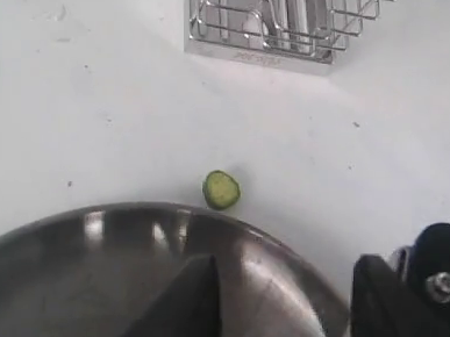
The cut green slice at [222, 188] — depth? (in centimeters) About 31.5 cm.
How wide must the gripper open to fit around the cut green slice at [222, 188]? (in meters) About 0.021 m.
